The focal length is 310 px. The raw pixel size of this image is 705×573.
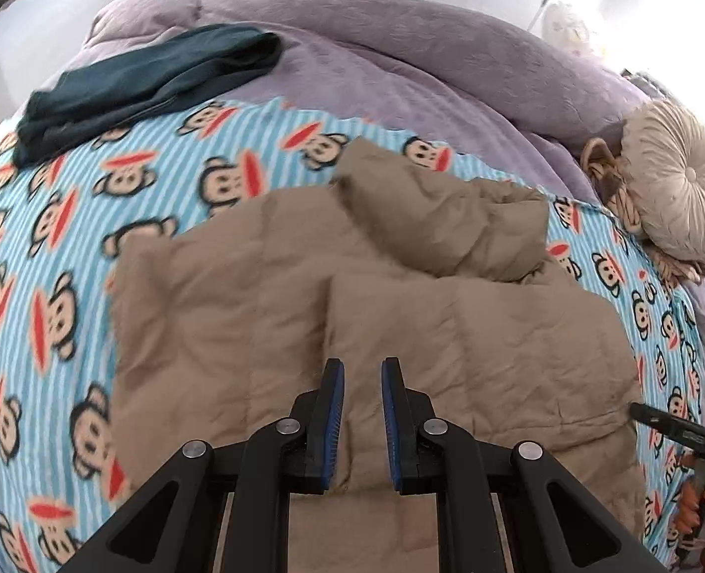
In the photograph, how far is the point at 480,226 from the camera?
0.868 feet

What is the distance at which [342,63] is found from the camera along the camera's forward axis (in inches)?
17.38

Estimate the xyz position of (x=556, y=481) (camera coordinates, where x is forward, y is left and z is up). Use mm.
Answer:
(46, -44, -43)

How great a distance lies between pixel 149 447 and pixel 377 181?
0.835ft

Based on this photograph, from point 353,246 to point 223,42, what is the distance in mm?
411

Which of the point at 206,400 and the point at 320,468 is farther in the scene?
the point at 206,400

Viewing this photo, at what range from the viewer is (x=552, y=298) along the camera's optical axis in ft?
0.827

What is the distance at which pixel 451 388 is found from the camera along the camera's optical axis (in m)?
0.187

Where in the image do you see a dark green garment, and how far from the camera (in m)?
[150,83], 0.288 m

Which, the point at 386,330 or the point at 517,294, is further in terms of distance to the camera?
the point at 517,294

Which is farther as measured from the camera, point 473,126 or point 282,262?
point 473,126

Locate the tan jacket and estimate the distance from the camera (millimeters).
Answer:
(371, 316), 197 millimeters

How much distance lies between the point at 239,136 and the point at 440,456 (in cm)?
34.7

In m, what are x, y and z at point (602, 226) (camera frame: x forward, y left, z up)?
(0.412, -0.449, 0.109)

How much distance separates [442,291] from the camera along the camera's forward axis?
21.6 centimetres

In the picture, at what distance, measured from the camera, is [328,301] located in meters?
0.200

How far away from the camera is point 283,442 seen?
6.8 centimetres

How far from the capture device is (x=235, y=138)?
295 mm

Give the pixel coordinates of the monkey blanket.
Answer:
(37, 257)

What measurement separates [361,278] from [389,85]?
1.373 feet
